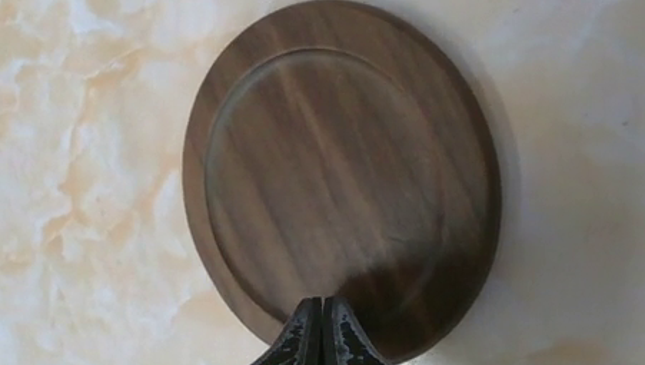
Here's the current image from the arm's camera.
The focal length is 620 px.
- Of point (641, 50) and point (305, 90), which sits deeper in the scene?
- Point (305, 90)
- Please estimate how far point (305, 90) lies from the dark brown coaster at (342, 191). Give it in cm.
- 2.6cm
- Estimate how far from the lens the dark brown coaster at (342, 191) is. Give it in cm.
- 14.6cm
